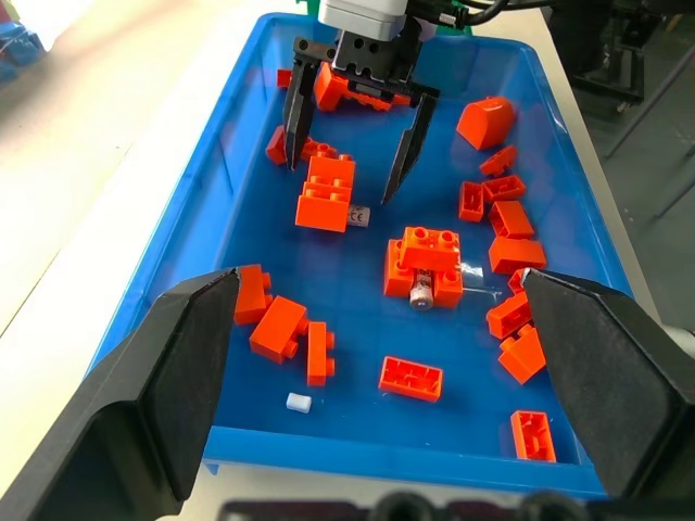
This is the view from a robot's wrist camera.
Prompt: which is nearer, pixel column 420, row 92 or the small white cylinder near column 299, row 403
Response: The nearer to the camera, of pixel column 420, row 92 and the small white cylinder near column 299, row 403, is the small white cylinder near column 299, row 403.

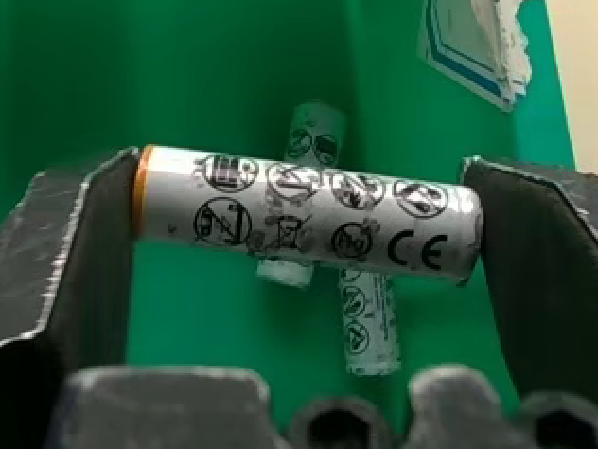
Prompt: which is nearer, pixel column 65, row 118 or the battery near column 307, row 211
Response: The nearer to the camera, of pixel column 65, row 118 and the battery near column 307, row 211, is the battery near column 307, row 211.

